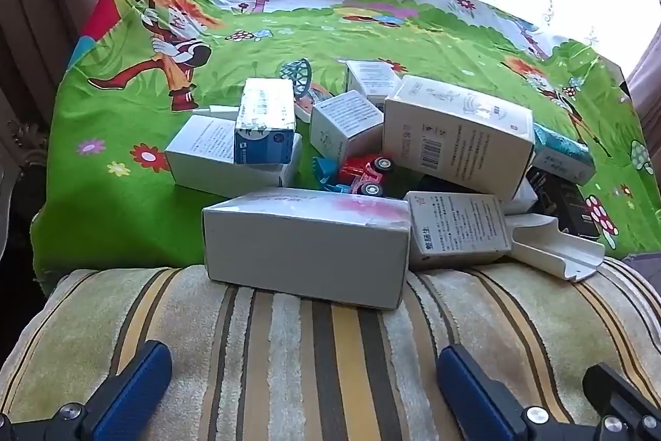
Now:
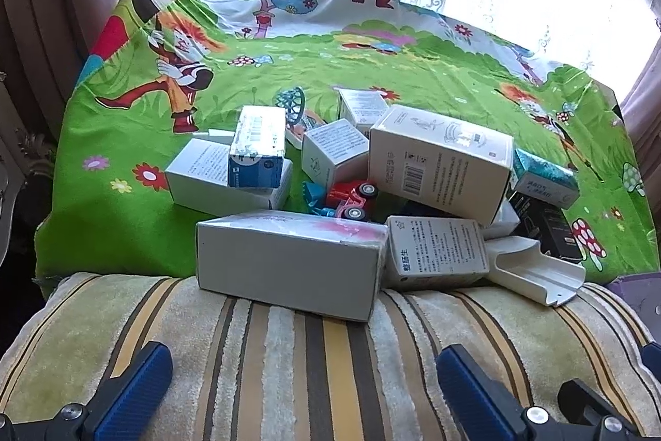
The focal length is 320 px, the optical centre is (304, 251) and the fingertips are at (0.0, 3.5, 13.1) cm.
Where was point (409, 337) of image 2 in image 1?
[424, 323]
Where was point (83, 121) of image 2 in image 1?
[75, 104]
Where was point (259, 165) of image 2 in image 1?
[269, 139]
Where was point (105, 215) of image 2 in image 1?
[102, 201]
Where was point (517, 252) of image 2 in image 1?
[536, 227]
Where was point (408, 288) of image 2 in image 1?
[426, 266]
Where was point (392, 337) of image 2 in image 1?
[407, 324]
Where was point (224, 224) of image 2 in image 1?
[233, 208]
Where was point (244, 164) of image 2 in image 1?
[252, 139]
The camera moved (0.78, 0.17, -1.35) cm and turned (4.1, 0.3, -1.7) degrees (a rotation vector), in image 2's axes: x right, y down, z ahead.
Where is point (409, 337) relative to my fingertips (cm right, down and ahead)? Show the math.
Same point in image 1: (424, 323)
Lens distortion: too large to triangulate
Depth by eye ~ 12.9 cm
Right of the camera ~ 4.5 cm
Down from the camera ~ 3.7 cm
From the fingertips = (right, down, depth) - fingertips = (4.5, 3.7, 12.9) - (0.0, 3.5, 13.1) = (4.5, 0.2, -0.2) cm
Between the fingers? maybe
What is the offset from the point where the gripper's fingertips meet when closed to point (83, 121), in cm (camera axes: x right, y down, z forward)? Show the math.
Same point in image 1: (75, 104)
Lens distortion: too large to triangulate
Depth by eye ~ 22.1 cm
Right of the camera ~ -20.1 cm
Down from the camera ~ -11.8 cm
From the fingertips = (right, down, depth) - fingertips = (-20.1, -11.8, 22.1) - (0.0, 3.5, 13.1) = (-20.1, -15.3, 9.0) cm
Between the fingers? no
